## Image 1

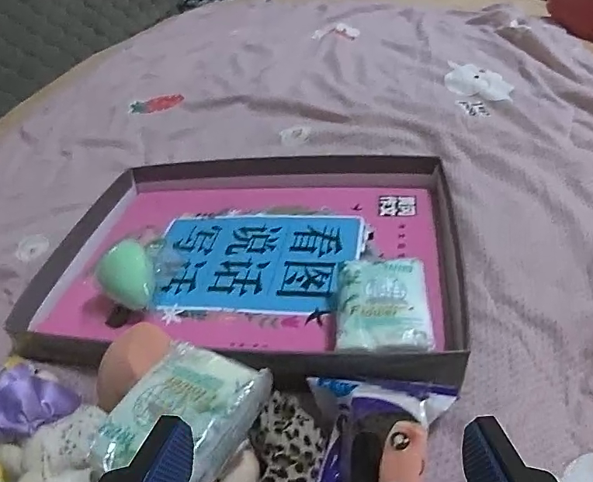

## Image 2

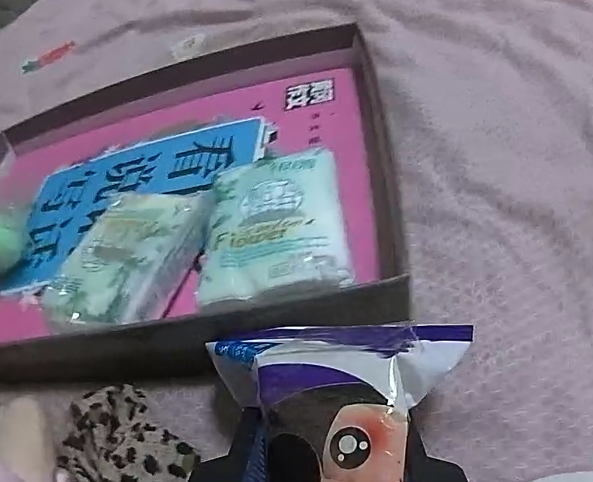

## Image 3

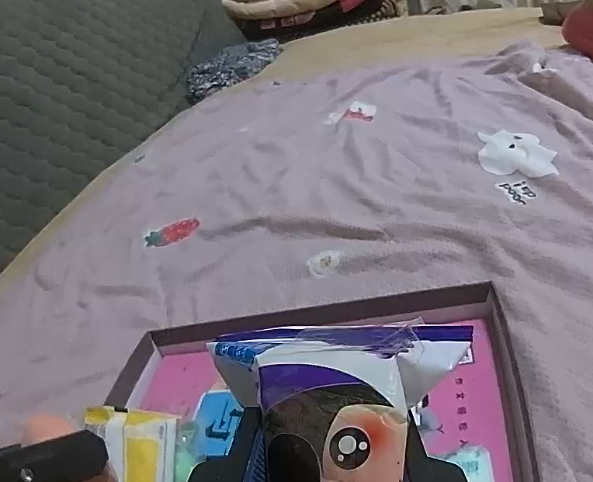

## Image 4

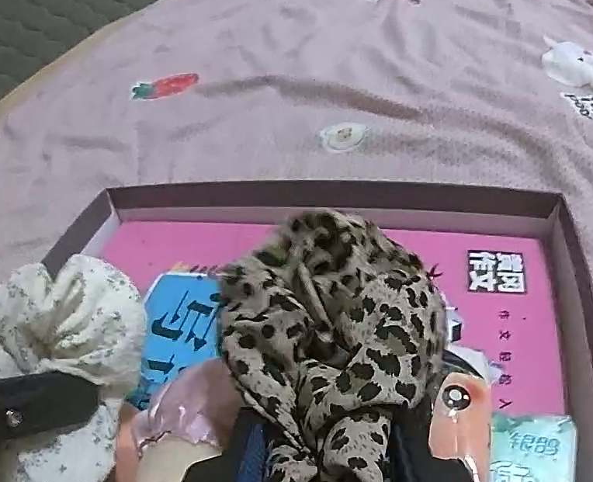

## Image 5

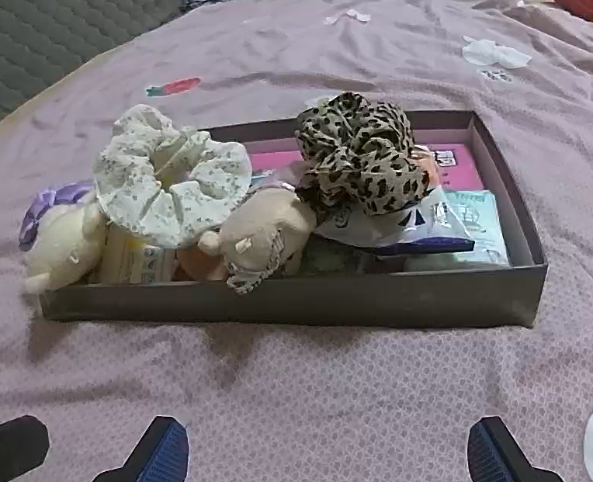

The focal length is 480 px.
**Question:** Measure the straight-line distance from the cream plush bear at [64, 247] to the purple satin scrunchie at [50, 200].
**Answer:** 0.071 metres

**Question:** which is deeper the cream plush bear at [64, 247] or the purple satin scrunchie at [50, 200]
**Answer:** the purple satin scrunchie

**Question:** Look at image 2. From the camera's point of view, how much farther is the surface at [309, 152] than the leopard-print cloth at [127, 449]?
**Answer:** 0.069 metres

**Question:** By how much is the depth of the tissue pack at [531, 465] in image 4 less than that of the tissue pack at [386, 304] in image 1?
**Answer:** 0.129 metres

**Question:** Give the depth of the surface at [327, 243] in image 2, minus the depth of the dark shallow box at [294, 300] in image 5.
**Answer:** -0.080 metres

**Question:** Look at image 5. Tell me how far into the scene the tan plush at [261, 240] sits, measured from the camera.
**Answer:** 0.212 metres

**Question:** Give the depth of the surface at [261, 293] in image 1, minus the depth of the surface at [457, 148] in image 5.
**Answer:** -0.064 metres

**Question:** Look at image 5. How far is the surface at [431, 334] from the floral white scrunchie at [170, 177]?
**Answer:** 0.169 metres

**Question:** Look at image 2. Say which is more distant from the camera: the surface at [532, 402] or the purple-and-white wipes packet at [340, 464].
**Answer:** the surface at [532, 402]

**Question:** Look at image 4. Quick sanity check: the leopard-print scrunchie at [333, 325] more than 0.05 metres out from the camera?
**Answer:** yes

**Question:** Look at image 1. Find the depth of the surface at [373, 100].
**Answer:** 0.549 metres

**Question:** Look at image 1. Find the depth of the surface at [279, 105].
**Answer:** 0.556 metres

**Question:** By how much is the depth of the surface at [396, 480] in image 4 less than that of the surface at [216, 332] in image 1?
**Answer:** 0.212 metres

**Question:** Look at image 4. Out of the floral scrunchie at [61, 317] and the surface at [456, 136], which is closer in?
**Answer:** the floral scrunchie at [61, 317]

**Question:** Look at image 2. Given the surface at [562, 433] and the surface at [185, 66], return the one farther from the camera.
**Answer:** the surface at [185, 66]

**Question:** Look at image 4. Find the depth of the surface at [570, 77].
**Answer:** 0.372 metres

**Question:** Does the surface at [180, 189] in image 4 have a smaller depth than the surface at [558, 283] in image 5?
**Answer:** no

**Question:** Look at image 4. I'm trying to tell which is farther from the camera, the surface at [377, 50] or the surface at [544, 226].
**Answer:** the surface at [377, 50]

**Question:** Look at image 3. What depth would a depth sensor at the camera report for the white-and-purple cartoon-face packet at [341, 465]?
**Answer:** 0.087 metres

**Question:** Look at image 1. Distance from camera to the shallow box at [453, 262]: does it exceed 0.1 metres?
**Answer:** yes

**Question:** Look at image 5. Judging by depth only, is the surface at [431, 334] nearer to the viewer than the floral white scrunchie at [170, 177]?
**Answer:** yes

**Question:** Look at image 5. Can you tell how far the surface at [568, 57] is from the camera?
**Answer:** 0.544 metres

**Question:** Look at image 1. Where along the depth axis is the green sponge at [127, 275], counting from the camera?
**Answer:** 0.310 metres

